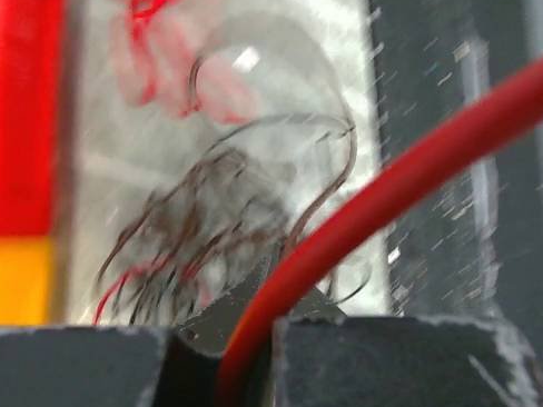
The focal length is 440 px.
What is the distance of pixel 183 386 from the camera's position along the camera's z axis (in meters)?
0.041

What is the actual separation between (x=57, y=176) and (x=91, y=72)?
0.054m

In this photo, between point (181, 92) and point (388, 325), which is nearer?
point (388, 325)

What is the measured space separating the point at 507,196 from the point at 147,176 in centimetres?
21.8

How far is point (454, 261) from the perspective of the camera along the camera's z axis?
0.855 ft

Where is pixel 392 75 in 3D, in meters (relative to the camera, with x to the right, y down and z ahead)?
(0.072, -0.077, 0.255)

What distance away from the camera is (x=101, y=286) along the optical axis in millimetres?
220

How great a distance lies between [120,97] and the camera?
0.223 metres

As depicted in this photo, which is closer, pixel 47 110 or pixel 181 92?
pixel 47 110

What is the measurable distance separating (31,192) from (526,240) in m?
0.277

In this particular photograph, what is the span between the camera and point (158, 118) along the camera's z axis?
22.7 centimetres

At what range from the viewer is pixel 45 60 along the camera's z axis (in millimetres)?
186

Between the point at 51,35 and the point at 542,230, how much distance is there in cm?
29.6

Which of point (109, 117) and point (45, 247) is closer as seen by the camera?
point (45, 247)

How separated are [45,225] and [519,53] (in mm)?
289

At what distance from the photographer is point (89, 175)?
0.220 metres

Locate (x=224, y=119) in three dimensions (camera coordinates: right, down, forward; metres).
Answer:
(-0.025, -0.045, 0.234)

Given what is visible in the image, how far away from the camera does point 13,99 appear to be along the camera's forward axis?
17.6 cm

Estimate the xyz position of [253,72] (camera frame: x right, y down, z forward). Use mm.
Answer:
(-10, -71, 238)

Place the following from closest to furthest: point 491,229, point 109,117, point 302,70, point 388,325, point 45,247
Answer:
point 388,325
point 45,247
point 109,117
point 302,70
point 491,229

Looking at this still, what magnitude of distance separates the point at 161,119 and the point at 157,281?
0.083 m

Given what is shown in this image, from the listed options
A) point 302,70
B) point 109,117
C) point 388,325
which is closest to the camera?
point 388,325

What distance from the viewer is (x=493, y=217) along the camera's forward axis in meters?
0.265
